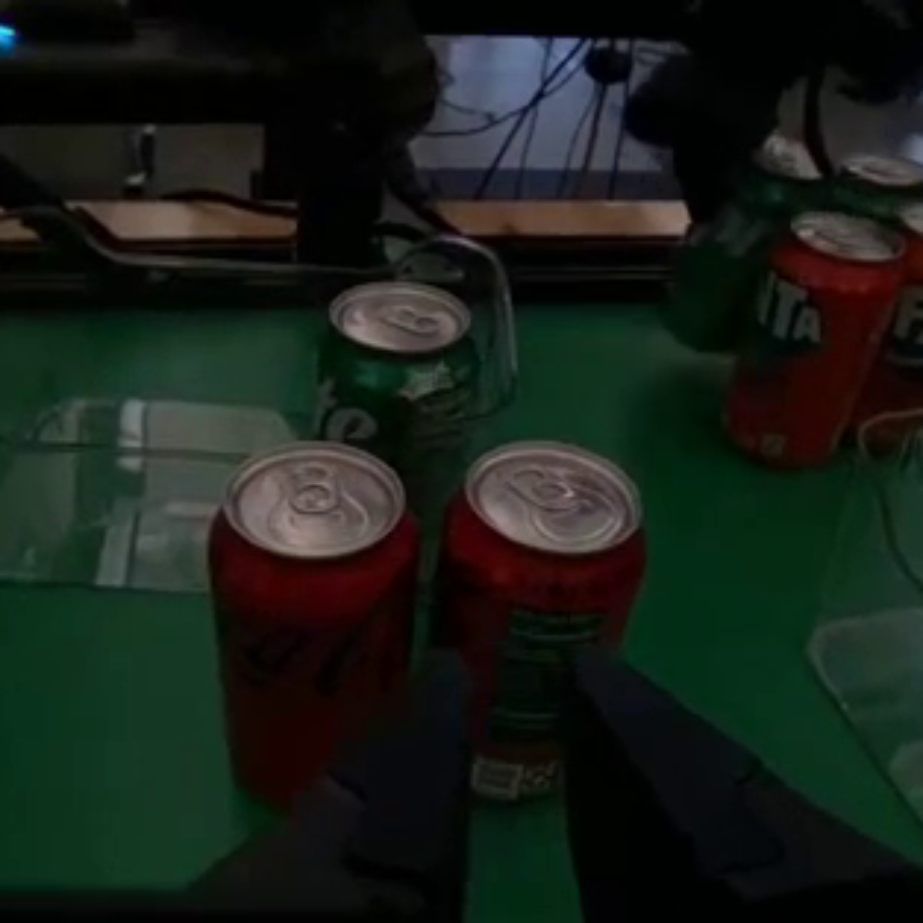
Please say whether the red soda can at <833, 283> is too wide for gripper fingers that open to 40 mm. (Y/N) Y
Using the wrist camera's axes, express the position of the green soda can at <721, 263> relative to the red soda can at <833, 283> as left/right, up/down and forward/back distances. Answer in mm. 33 mm left, 25 mm up, 57 mm forward
